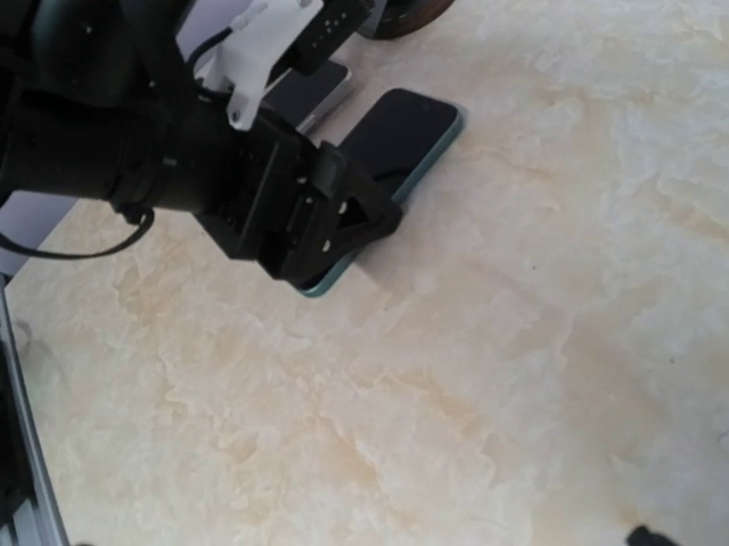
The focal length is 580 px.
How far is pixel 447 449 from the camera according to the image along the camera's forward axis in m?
0.251

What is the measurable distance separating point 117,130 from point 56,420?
0.908 ft

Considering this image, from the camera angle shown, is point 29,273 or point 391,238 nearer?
point 391,238

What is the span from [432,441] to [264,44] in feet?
0.622

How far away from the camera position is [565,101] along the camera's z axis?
1.042 ft

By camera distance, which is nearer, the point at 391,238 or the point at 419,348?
the point at 419,348

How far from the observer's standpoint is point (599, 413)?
0.226m

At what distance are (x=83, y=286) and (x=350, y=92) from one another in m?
0.277

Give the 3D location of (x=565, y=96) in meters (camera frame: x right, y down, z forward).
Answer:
(0.120, -0.103, 0.320)

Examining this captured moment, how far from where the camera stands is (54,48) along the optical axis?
17.7 centimetres

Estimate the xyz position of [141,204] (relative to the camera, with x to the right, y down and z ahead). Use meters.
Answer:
(-0.097, -0.031, 0.250)

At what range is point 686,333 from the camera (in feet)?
0.734

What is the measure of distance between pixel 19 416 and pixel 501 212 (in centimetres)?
39.8

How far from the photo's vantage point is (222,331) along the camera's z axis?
1.177ft

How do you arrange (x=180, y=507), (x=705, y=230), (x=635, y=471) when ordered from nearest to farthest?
(x=635, y=471), (x=705, y=230), (x=180, y=507)

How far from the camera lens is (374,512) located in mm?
252

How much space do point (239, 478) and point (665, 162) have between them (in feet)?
0.898

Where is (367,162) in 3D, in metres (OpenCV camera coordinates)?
(0.005, -0.069, 0.358)

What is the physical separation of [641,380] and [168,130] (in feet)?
0.743

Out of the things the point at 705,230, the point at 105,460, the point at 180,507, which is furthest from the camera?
the point at 105,460

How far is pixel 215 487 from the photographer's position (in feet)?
0.987

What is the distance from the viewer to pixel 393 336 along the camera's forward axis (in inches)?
11.65

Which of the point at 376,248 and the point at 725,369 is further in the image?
the point at 376,248
